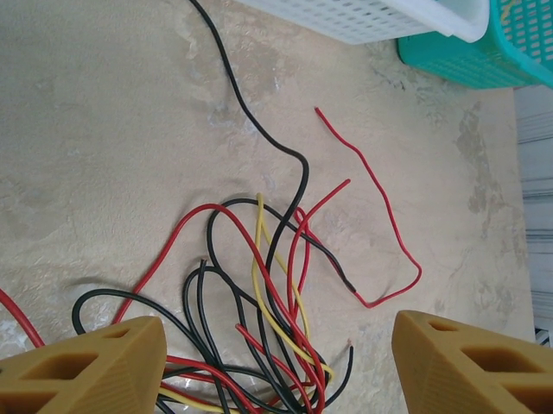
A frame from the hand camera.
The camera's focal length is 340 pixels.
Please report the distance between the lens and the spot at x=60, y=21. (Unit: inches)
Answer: 6.8 in
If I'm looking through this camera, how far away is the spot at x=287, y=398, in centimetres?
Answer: 22.2 cm
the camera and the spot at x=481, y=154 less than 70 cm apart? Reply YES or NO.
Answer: YES
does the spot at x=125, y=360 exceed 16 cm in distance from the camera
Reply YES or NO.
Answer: NO
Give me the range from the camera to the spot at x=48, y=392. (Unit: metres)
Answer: 0.058 m
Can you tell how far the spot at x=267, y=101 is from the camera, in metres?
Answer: 0.254 m
